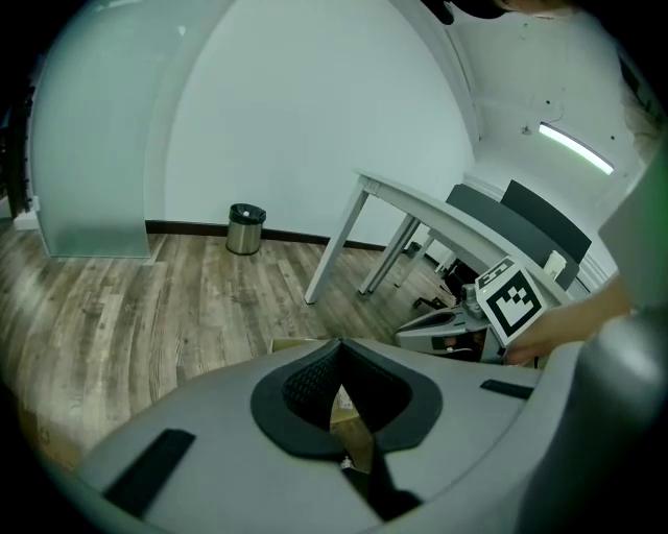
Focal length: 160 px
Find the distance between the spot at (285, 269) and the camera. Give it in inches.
It's roughly 42.3 in from the lens.
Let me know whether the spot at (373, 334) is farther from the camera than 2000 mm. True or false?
false
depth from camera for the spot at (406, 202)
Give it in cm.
44.9 cm, roughly.
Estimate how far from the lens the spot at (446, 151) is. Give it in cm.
The spot at (446, 151) sits about 172.1 cm away.
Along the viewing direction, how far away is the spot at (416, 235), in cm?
That's 278.9 cm.
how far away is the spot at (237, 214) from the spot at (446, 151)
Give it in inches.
roughly 107.4 in
